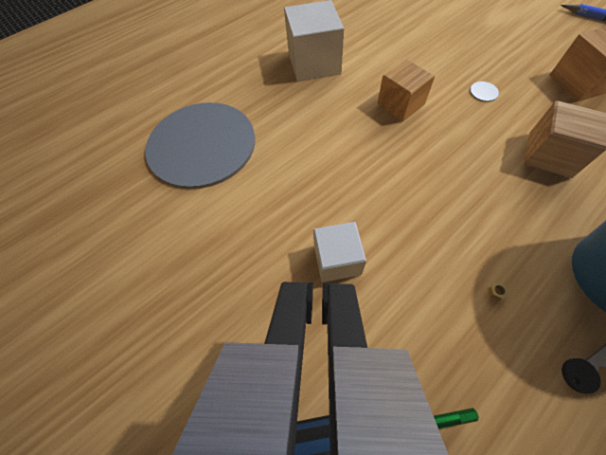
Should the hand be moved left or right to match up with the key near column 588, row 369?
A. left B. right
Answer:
B
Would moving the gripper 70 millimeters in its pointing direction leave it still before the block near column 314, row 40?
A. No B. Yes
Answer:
B
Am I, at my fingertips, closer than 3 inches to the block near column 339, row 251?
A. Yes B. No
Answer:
A
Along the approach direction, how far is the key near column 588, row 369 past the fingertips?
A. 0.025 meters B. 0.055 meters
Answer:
A
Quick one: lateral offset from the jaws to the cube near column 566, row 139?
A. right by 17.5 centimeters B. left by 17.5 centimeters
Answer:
A
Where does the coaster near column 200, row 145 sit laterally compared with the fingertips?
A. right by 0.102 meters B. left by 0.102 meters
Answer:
B
